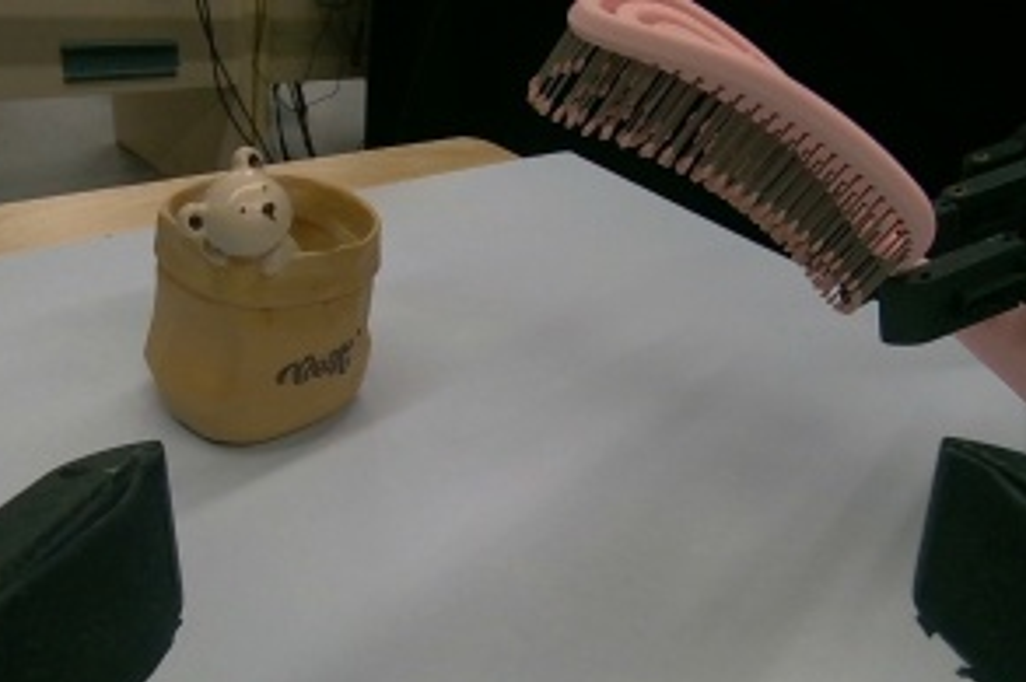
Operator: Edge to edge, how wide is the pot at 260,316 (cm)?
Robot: Roughly 7.4 cm
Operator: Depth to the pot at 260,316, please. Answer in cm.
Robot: Roughly 25.2 cm
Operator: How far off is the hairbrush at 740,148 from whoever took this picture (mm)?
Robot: Roughly 193 mm
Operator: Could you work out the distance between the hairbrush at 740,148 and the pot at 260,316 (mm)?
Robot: Roughly 154 mm
